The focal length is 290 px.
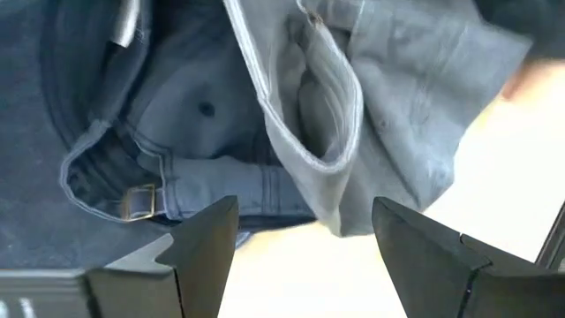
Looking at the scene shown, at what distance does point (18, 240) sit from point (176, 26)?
0.488 ft

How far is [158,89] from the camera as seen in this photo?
0.160 meters

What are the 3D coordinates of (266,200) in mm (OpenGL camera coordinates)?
(-11, -23, -168)

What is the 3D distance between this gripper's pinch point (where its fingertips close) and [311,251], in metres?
0.110

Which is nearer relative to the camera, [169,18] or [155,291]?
[155,291]

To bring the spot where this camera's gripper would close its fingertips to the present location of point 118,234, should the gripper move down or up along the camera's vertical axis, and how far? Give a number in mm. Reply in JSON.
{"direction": "down", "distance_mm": 24}

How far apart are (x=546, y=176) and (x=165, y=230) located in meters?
0.304

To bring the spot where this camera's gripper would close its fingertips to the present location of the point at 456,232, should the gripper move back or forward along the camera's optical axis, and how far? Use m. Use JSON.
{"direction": "back", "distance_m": 0.034}

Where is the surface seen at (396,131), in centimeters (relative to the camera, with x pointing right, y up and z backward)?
(7.6, 2.0, -19.3)

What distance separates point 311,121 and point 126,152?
11.0 centimetres

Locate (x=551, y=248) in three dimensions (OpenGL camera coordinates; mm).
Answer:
(225, -73, -238)

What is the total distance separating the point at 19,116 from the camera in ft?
0.503

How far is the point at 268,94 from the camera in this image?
129mm

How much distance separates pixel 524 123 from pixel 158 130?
28.5cm

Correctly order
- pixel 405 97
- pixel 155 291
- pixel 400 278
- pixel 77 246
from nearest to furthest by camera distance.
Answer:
1. pixel 155 291
2. pixel 400 278
3. pixel 77 246
4. pixel 405 97

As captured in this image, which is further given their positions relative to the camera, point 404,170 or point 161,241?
point 404,170

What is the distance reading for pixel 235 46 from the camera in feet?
0.578

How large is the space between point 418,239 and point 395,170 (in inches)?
4.90

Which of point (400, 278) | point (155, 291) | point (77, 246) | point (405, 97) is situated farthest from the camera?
point (405, 97)

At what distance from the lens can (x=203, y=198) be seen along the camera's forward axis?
16.8cm

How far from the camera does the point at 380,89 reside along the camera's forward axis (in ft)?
0.639

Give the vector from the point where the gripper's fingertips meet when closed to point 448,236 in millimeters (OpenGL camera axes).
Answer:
(32, 0, 36)

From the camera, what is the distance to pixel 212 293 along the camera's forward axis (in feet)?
0.257

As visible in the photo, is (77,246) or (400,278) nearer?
(400,278)

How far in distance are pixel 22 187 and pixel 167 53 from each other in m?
0.111

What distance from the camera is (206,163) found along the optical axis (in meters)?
0.174

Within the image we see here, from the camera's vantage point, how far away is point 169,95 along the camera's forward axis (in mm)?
162
